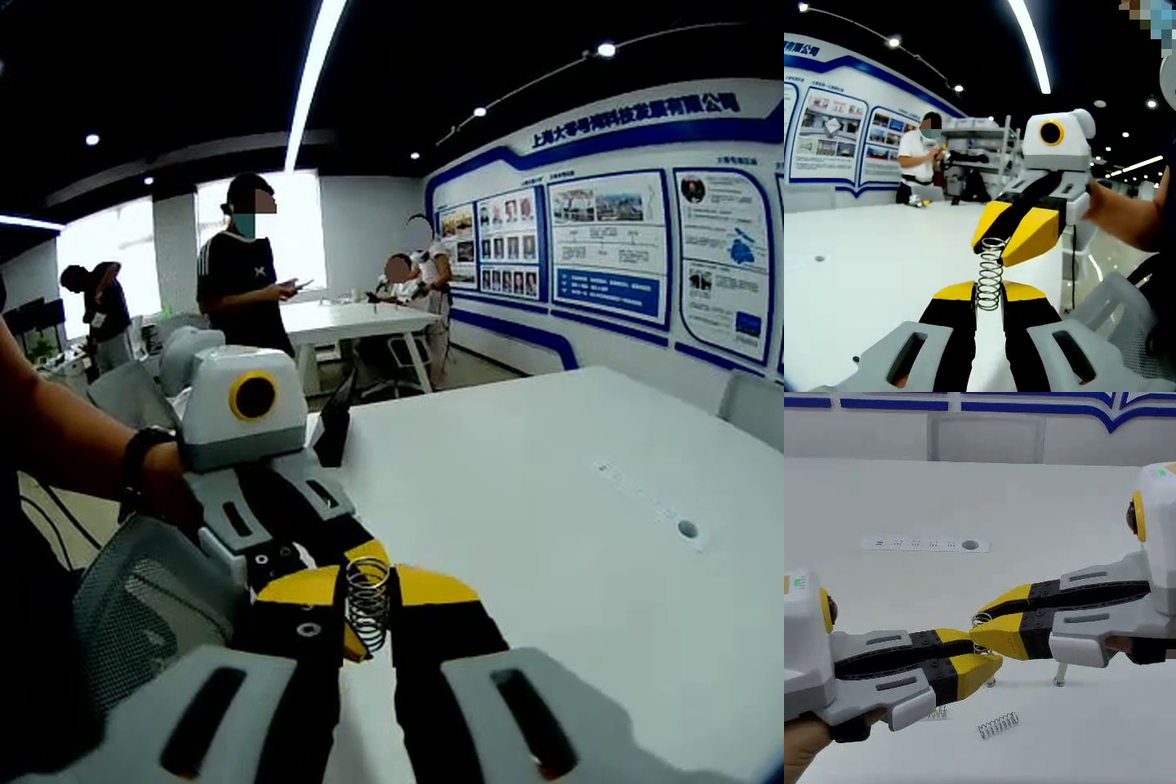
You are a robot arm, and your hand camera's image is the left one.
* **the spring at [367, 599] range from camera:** 11cm
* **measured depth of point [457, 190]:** 374cm
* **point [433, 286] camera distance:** 257cm
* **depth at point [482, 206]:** 336cm
